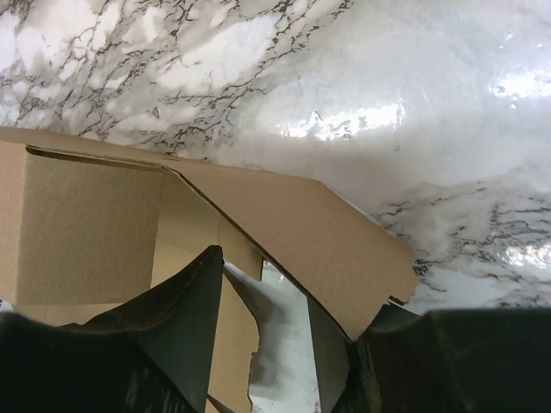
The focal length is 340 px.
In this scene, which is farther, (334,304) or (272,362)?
(272,362)

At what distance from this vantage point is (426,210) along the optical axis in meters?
0.13

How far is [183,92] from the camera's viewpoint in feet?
0.59

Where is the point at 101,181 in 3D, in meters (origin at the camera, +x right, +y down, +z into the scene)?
(-0.059, -0.009, 0.116)

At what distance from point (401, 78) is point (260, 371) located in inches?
6.41

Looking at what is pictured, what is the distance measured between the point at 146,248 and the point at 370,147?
9.3 cm

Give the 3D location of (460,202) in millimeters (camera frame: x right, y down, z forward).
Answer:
(68, -2, 124)

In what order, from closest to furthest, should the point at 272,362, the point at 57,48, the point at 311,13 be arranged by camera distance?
1. the point at 311,13
2. the point at 272,362
3. the point at 57,48

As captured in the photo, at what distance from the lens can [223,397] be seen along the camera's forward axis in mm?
206

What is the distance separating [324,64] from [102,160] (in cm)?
9.3

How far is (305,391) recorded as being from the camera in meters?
0.18

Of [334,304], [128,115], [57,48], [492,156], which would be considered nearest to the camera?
[334,304]

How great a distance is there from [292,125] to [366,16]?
0.05 metres

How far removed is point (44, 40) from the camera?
23.4cm

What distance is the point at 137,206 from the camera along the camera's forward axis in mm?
120

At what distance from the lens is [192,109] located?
17.9 centimetres

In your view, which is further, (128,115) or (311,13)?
(128,115)

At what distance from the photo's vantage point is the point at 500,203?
0.12m

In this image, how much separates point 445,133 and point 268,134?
0.07m

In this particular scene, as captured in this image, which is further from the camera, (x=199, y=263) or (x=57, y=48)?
(x=57, y=48)

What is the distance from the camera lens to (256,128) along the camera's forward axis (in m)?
0.16

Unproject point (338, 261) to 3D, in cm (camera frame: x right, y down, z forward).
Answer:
(1.9, 1.6, 10.3)

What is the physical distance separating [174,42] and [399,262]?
0.505 ft
